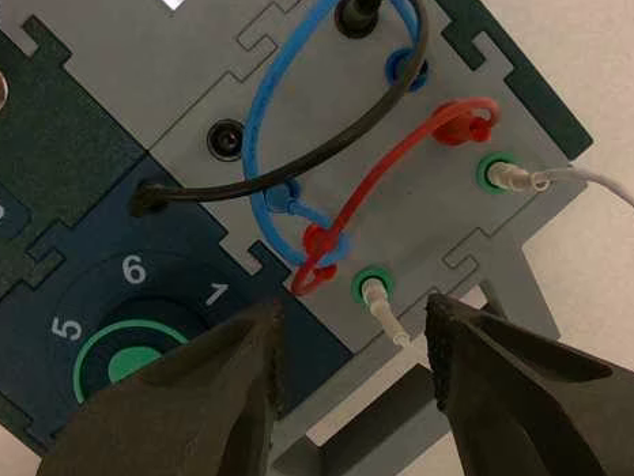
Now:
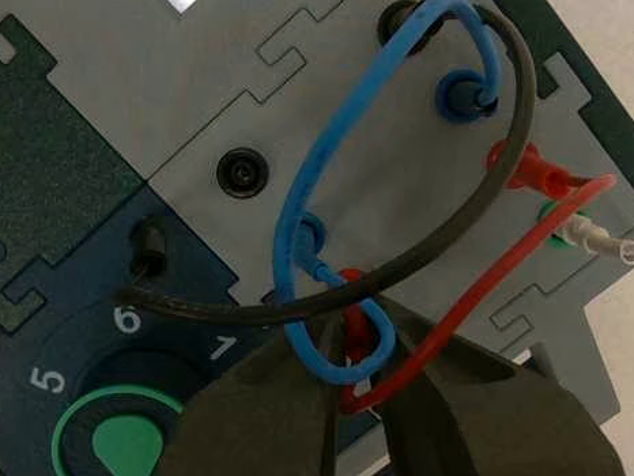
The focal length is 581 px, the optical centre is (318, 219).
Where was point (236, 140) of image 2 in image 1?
[221, 113]
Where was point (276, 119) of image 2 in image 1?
[255, 94]
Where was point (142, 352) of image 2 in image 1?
[147, 301]
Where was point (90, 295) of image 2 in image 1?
[102, 252]
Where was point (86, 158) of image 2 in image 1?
[97, 133]
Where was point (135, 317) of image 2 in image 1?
[141, 269]
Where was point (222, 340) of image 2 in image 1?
[216, 287]
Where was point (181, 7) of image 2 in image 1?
[173, 5]
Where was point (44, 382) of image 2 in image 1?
[63, 331]
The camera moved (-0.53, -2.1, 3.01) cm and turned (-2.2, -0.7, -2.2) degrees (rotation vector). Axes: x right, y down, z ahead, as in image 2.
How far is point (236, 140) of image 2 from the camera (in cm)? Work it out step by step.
Same point in image 1: (221, 113)
Lens distortion: small
Corrected for the turn = (221, 113) rotated by (2.2, 0.7, 2.2) degrees = (232, 86)
Parallax in y = 86 - 140 = -54 px
Pixels from centre = 86 - 219 = -133 px
Depth = (focal length * move down - pixels from centre * move ahead) / parallax = (581 * (-2.1) - (-133) * 3.01) / (-54) = (-1220.1 - (-400.33)) / (-54) = -819.77 / (-54) = 15.2 cm
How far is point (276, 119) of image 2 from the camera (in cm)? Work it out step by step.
Same point in image 1: (255, 94)
Lens distortion: small
Corrected for the turn = (255, 94) rotated by (2.2, 0.7, 2.2) degrees = (267, 68)
Parallax in y = 68 - 119 = -51 px
Pixels from centre = 68 - 219 = -151 px
Depth = (focal length * move down - pixels from centre * move ahead) / parallax = (581 * (-2.1) - (-151) * 3.01) / (-51) = (-1220.1 - (-454.51)) / (-51) = -765.59 / (-51) = 15.0 cm
